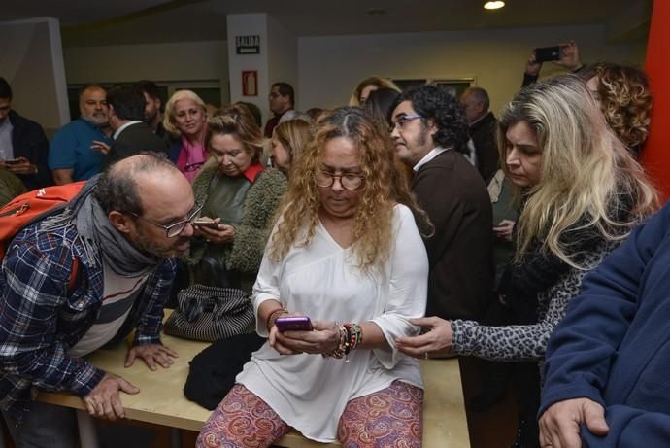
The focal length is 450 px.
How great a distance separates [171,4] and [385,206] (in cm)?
548

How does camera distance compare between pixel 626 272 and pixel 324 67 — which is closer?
pixel 626 272

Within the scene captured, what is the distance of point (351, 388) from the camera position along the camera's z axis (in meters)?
1.37

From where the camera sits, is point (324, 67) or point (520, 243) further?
point (324, 67)

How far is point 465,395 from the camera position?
8.82 ft

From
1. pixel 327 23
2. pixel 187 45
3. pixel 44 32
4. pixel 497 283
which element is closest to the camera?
pixel 497 283

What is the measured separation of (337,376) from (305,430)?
0.18 meters

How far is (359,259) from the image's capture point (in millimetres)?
1385

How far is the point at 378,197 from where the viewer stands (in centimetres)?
145

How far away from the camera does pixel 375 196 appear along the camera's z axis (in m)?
1.46

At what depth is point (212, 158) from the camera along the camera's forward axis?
248 centimetres

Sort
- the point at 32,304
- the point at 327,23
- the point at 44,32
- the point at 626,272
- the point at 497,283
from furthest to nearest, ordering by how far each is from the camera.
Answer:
the point at 327,23 > the point at 44,32 > the point at 497,283 > the point at 32,304 > the point at 626,272

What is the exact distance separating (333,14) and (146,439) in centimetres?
556

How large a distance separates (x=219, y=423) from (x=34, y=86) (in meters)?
5.74

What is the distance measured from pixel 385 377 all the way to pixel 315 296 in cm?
33

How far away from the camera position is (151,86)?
3.69 meters

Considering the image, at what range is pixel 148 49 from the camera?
26.5 ft

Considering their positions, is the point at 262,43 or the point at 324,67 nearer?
the point at 262,43

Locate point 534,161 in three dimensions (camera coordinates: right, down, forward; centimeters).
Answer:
(60, -19, 135)

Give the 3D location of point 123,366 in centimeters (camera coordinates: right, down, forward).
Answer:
(-78, 53, 166)

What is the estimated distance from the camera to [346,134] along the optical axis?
145 centimetres

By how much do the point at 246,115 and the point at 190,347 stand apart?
1221 millimetres

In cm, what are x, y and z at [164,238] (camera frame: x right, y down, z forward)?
(-53, 5, 139)
